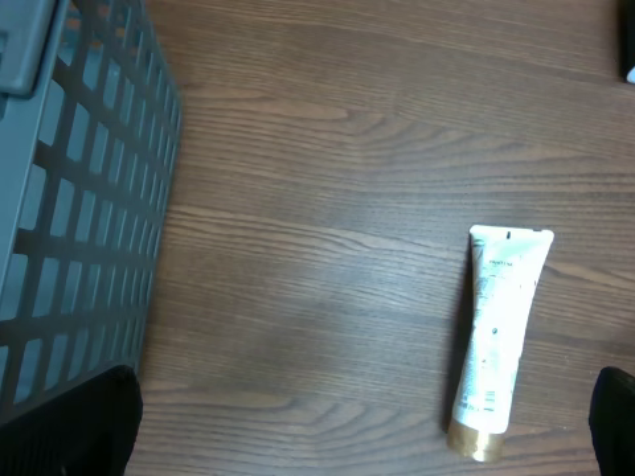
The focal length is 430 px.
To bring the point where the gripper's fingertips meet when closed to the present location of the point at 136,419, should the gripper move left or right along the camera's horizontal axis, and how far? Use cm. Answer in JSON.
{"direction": "left", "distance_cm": 4.9}

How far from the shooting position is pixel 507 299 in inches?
14.57

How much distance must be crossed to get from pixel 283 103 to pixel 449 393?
1.071ft

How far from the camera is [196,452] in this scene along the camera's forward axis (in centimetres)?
39.5

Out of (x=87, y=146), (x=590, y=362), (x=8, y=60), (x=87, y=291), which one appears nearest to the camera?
(x=8, y=60)

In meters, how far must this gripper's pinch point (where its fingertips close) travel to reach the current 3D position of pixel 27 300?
0.16

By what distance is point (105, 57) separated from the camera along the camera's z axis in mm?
225

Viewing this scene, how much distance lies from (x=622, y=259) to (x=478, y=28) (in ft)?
0.95

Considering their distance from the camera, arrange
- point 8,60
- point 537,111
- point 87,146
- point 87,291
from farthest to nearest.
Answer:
point 537,111 → point 87,291 → point 87,146 → point 8,60

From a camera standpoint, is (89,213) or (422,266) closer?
(89,213)

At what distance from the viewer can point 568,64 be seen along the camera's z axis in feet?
1.45

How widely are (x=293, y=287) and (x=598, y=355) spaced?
31.6cm

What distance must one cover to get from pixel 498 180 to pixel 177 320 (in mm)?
342

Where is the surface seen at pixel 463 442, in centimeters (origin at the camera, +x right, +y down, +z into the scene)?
(12.6, 17.7, 35.8)

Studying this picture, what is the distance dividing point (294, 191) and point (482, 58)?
246 millimetres

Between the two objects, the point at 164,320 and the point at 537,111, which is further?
the point at 537,111

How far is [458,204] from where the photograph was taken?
424 mm

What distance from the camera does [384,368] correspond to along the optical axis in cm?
40.4

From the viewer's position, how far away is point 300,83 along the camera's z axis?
0.43m

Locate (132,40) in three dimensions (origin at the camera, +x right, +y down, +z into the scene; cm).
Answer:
(-10.7, -11.6, 26.1)

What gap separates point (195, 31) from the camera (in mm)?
440

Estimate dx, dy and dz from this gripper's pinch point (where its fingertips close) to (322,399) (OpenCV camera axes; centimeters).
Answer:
(-0.3, 11.7, 30.6)

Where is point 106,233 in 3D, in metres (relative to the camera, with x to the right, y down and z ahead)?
(-0.121, -0.003, 0.259)

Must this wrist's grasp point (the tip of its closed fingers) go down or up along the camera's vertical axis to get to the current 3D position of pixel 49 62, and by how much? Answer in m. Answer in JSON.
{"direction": "up", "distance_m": 0.100}

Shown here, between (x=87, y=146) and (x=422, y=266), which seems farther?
(x=422, y=266)

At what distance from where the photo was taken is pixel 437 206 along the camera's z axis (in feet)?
1.39

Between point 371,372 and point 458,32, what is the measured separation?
364 millimetres
